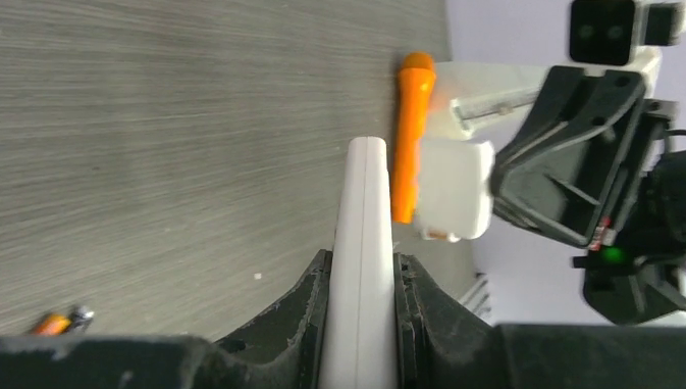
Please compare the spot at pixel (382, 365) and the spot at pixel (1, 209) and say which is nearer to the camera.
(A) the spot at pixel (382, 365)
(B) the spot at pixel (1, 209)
(A)
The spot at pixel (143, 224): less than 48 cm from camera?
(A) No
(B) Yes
(B)
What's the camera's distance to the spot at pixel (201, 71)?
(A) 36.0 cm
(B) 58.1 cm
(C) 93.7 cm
(A)
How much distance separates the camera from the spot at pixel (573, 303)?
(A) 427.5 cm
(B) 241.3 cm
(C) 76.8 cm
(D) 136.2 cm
(C)
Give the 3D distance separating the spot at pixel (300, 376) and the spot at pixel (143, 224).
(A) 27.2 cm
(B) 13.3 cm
(A)
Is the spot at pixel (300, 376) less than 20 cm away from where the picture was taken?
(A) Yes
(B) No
(A)
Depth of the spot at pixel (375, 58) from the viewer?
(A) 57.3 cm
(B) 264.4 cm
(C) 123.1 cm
(A)
